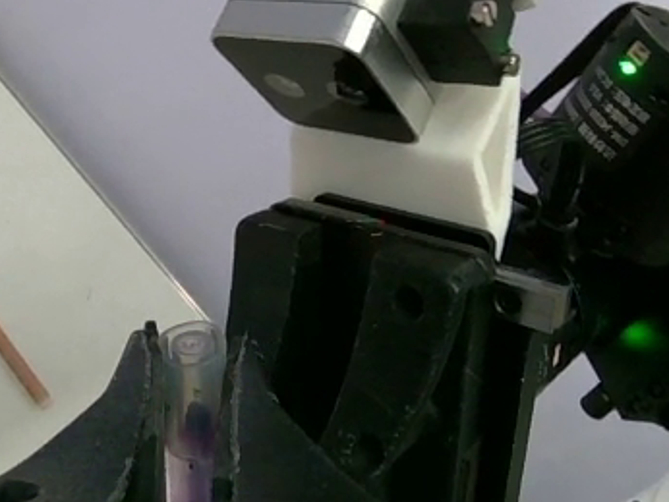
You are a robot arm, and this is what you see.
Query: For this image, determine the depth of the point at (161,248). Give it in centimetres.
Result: 86.9 cm
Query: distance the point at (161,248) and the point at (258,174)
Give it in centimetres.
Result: 15.3 cm
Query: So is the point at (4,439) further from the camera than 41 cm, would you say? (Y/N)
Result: Y
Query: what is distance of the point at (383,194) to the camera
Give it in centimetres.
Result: 18.9 cm
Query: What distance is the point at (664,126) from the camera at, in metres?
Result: 0.206 m
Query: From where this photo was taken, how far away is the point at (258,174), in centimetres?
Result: 81.5 cm
